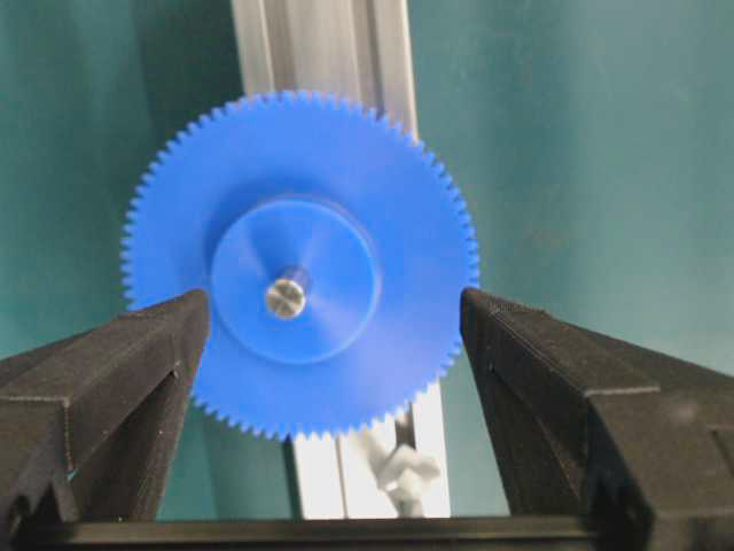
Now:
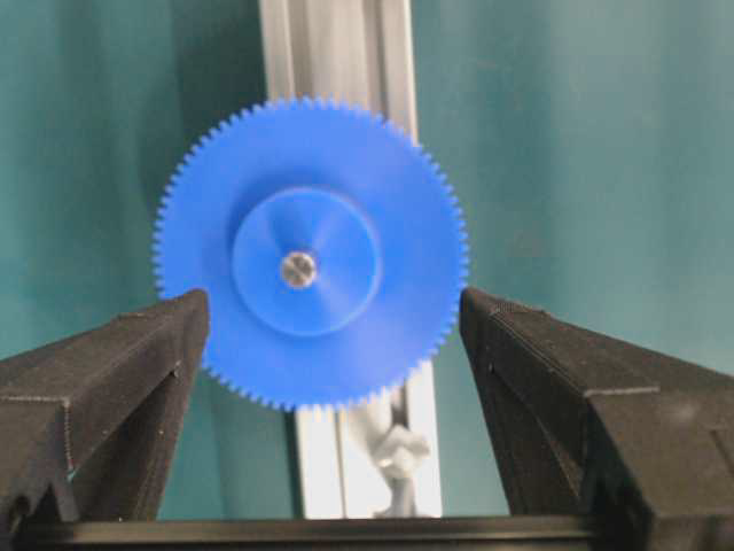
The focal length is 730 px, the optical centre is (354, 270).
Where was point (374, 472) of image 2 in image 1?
[380, 495]
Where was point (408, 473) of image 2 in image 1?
[416, 495]
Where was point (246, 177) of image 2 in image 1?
[222, 186]
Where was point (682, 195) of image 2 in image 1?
[716, 180]
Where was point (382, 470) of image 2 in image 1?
[388, 493]
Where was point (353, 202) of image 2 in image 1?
[346, 211]
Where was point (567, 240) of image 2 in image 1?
[586, 233]
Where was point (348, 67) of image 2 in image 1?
[335, 50]
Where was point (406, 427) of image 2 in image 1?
[413, 447]
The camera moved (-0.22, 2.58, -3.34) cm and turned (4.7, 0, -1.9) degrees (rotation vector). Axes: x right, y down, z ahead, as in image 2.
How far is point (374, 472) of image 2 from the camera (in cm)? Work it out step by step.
In image 1: (380, 495)
Lens distortion: small
Without the rotation = (380, 495) rotated by (-4.7, 0, 1.9) degrees = (372, 563)
Parallax in y = 563 − 472 = 91 px
Pixels from centre = 563 − 270 = 293 px
Depth = (focal length × move down − pixels from centre × move ahead) ÷ parallax = (730 × 2.58 − 293 × (-3.34)) ÷ 91 = (1883.4 − (-978.62)) ÷ 91 = 2862.02 ÷ 91 = 31.5 cm
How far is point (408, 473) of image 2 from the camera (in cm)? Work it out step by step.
In image 1: (416, 495)
Lens distortion: small
Without the rotation = (416, 495) rotated by (-4.7, 0, 1.9) degrees = (409, 564)
Parallax in y = 564 − 473 = 91 px
Pixels from centre = 564 − 270 = 294 px
Depth = (focal length × move down − pixels from centre × move ahead) ÷ parallax = (730 × 2.58 − 294 × (-3.34)) ÷ 91 = (1883.4 − (-981.96)) ÷ 91 = 2865.36 ÷ 91 = 31.5 cm
